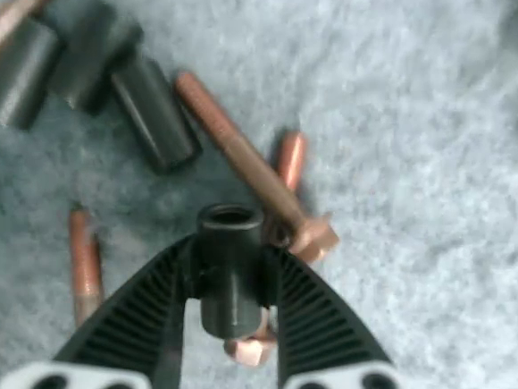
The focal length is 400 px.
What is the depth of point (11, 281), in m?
0.145
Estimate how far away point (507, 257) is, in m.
0.134
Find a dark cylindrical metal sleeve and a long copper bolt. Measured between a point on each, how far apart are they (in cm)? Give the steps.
Dark cylindrical metal sleeve: at (12, 98), depth ~ 13.0 cm
Long copper bolt: at (86, 281), depth ~ 13.7 cm
Gap in the image plane ~ 6.4 cm
Depth gap = 13.7 - 13.0 = 0.7 cm
Straight-line distance = sqrt(gap in the image plane**2 + depth gap**2) = sqrt(6.4**2 + 0.7**2) = 6.4 cm
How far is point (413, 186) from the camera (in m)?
0.135
